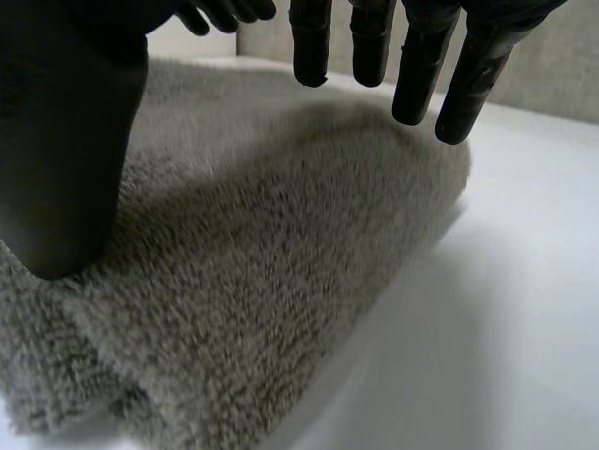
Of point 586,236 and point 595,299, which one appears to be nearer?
point 595,299

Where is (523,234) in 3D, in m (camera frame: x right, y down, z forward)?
(0.152, 0.007, 0.263)

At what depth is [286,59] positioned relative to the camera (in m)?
0.829

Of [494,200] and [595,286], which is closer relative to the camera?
[595,286]

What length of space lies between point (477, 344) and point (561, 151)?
1.134 ft

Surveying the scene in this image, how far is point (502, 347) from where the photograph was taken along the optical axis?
0.579ft

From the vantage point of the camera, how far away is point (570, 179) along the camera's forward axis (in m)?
0.352

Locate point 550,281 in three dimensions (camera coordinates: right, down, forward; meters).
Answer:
(0.142, 0.032, 0.220)

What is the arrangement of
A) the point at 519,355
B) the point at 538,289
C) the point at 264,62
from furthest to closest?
the point at 264,62 > the point at 538,289 > the point at 519,355

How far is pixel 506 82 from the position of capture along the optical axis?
1.906ft

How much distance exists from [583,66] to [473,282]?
0.480 meters

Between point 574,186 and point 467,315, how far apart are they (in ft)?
0.748

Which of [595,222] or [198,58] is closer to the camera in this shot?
[595,222]

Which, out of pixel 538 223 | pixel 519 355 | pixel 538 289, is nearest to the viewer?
pixel 519 355

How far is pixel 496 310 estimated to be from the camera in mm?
197

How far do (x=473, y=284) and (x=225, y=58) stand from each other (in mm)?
797

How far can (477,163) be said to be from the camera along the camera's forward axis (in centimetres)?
37.3

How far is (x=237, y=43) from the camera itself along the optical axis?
0.891m

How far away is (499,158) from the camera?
0.391 meters

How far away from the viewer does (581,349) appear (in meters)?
0.178

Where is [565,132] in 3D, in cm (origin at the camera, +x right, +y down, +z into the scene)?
(33.7, -11.8, 49.1)

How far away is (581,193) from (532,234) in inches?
4.23

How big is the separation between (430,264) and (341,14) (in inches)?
25.05
